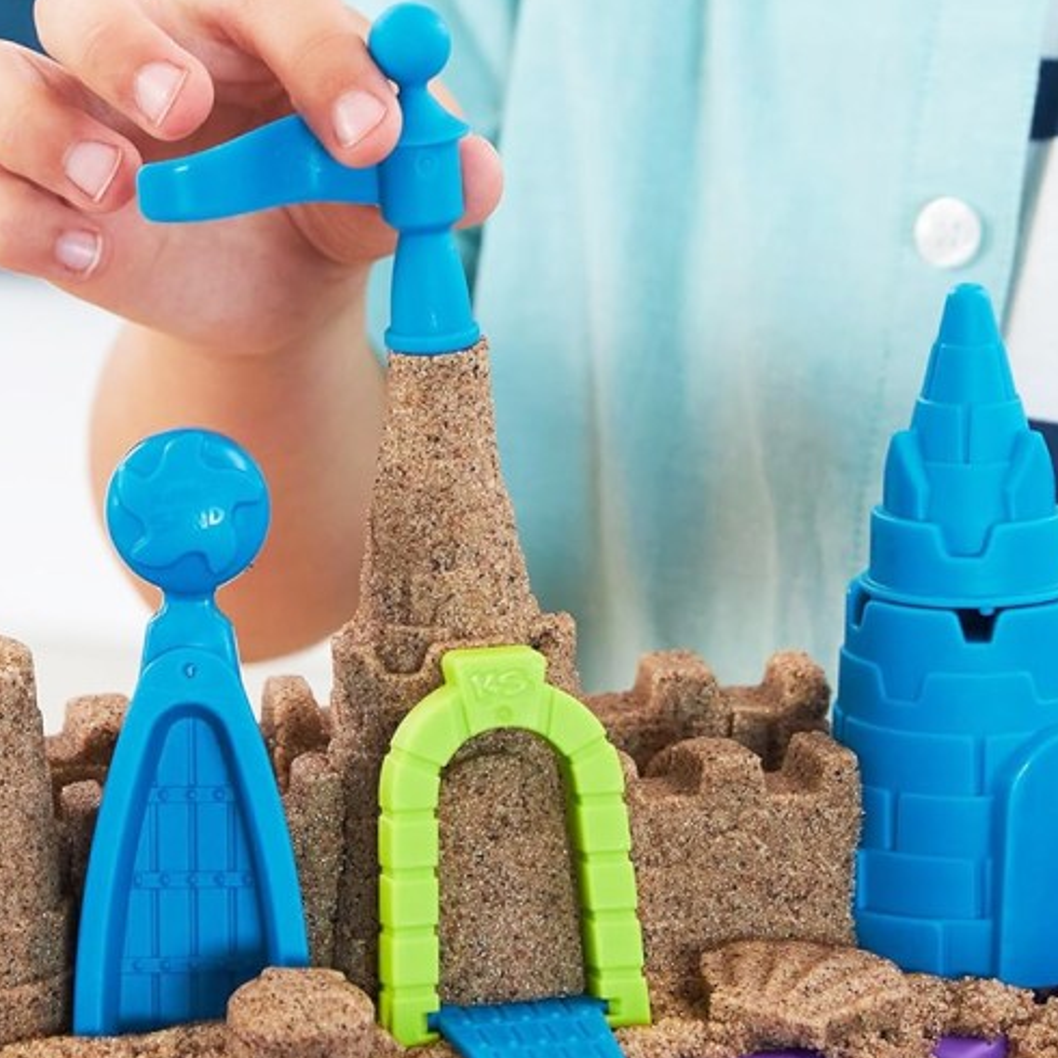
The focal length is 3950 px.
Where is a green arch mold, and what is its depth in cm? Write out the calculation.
Location: (417, 834)
Edge pixels: (435, 1033), (495, 648)
Size in pixels = sqrt((495 - 435)^2 + (1033 - 648)^2) = 390 px
Actual size ≈ 5.5 cm
Depth = focal length * actual size / size in pixels = 3950 * 5.5 / 390 = 55.7 cm
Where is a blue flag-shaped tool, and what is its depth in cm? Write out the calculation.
Location: (186, 763)
Edge pixels: (178, 1022), (195, 430)
Size in pixels = sqrt((195 - 178)^2 + (1022 - 430)^2) = 592 px
Actual size ≈ 8.2 cm
Depth = focal length * actual size / size in pixels = 3950 * 8.2 / 592 = 54.7 cm
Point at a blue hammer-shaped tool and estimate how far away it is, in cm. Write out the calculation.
Location: (385, 184)
Edge pixels: (147, 167), (458, 219)
Size in pixels = sqrt((458 - 147)^2 + (219 - 167)^2) = 315 px
Actual size ≈ 4.5 cm
Depth = focal length * actual size / size in pixels = 3950 * 4.5 / 315 = 56.4 cm
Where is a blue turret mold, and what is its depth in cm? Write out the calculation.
Location: (983, 694)
Edge pixels: (951, 299), (1002, 979)
Size in pixels = sqrt((1002 - 951)^2 + (979 - 299)^2) = 682 px
Actual size ≈ 10.0 cm
Depth = focal length * actual size / size in pixels = 3950 * 10.0 / 682 = 57.9 cm
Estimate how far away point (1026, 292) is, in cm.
73.1
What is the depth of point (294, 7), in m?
0.569
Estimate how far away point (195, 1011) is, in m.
0.551
